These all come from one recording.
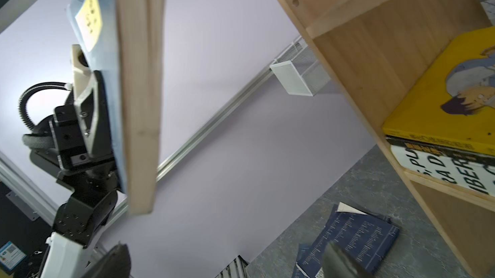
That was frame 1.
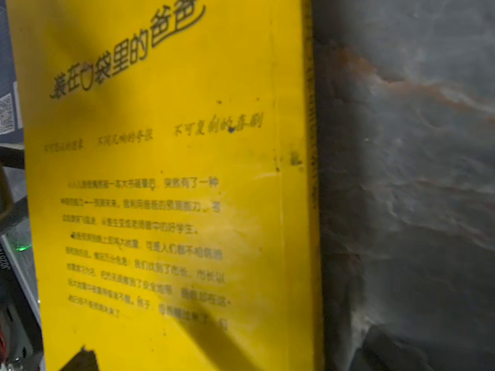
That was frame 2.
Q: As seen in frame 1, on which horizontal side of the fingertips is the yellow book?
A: right
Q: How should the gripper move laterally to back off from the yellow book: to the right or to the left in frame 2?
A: right
